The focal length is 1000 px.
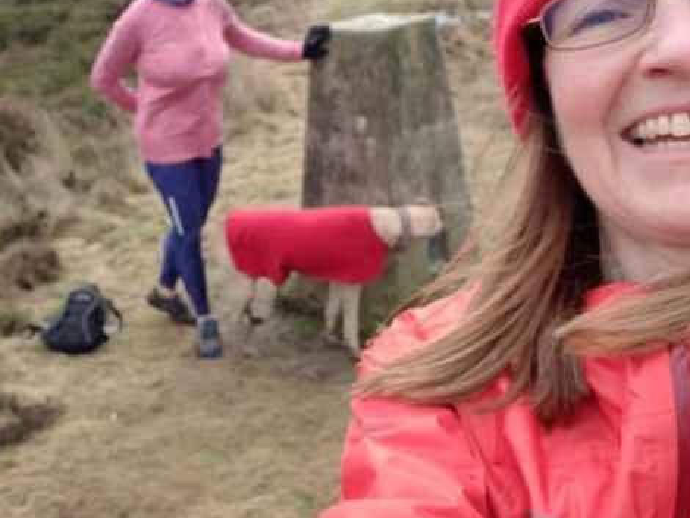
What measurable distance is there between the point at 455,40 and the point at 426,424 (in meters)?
12.7

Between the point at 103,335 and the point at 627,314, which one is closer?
the point at 627,314

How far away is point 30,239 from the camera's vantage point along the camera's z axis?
6.64 meters

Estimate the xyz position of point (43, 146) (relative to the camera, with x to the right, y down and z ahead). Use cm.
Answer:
(-257, -96, 842)

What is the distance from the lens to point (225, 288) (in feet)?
18.4

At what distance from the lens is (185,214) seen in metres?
4.60

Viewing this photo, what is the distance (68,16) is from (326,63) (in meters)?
12.8

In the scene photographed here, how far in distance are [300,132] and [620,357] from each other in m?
8.16

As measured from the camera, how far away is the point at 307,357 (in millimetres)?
4857

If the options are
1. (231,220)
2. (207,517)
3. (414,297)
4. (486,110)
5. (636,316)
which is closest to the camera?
(636,316)

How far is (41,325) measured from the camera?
17.4 ft

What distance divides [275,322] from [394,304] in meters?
0.72

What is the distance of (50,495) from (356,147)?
2120 mm

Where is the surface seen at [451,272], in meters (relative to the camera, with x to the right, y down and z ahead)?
(0.20, 0.03, 1.92)

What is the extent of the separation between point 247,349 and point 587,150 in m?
3.71

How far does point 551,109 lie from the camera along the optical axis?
1474 mm

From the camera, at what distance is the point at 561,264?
149 centimetres

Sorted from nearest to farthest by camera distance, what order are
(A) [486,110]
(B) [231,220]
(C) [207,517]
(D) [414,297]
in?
1. (D) [414,297]
2. (C) [207,517]
3. (B) [231,220]
4. (A) [486,110]

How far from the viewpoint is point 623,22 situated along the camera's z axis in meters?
1.24

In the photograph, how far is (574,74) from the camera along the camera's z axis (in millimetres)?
1297

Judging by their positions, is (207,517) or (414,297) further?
(207,517)

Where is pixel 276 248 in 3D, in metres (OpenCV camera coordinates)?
(-0.30, -0.04, 4.34)

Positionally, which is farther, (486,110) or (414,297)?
(486,110)
